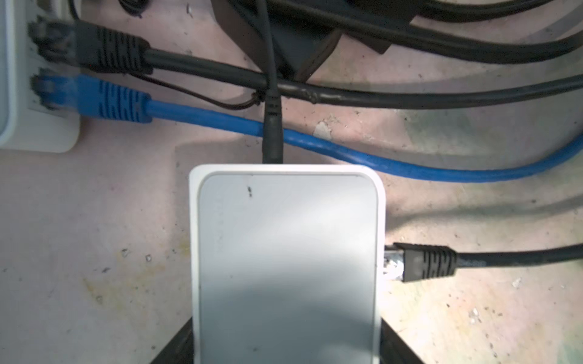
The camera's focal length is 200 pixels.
1. Based on this photo, what's the distance between the table located at column 94, row 252 and the plug located at column 423, row 263 in centimeters?
14.5
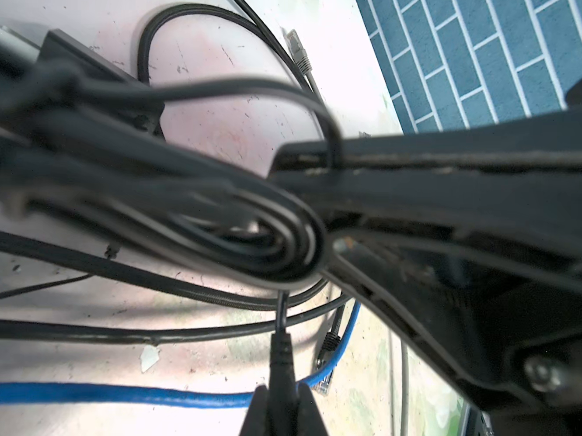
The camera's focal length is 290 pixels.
2. Based on this photo, what's the distance between the plug located at column 281, row 355 and the spot at pixel column 380, row 60 in centimeters?
65.1
